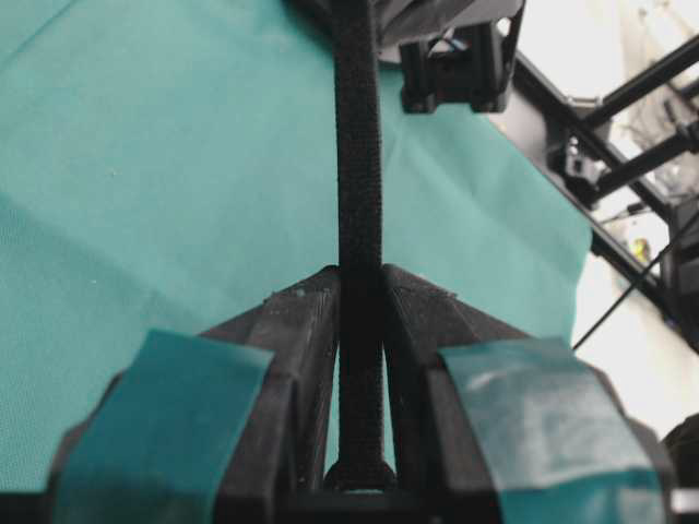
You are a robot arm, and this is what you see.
Input: How far from the camera would you say the point at 94,235 is? A rough figure will do.
Output: 35 cm
Input: How far are the point at 451,212 and the point at 94,235 from each other? A rough figure will do.
Output: 31 cm
Input: Based on this photo, what's the distance between the strap at 359,329 and the point at 224,32? A rough figure will do.
Output: 40 cm
Input: For this image, is the strap at 359,329 less than 30 cm away from the camera? (Y/N)
Output: Y
Input: depth of the point at 224,32
A rough figure will do.
Output: 50 cm
